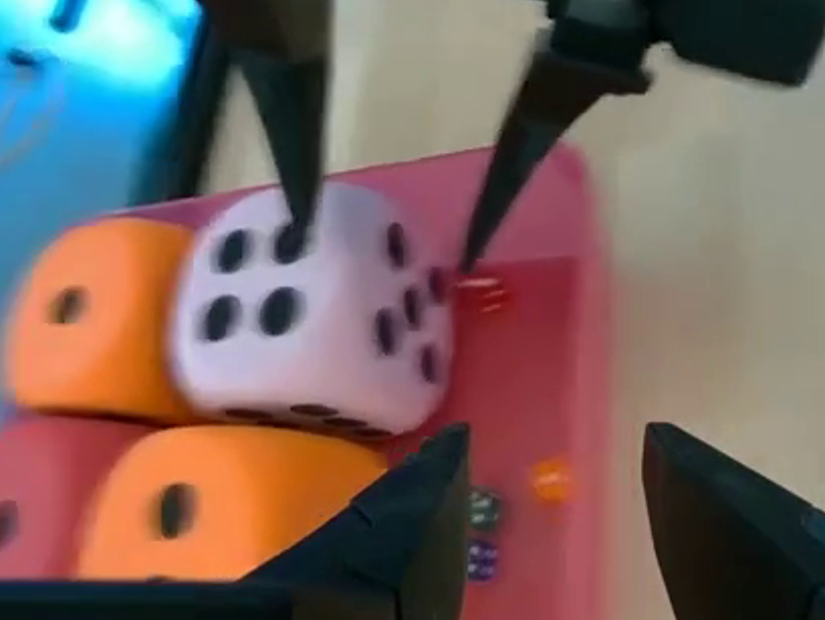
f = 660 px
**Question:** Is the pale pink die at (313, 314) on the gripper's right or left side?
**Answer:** left

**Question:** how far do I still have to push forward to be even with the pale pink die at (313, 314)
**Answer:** around 9.7 centimeters

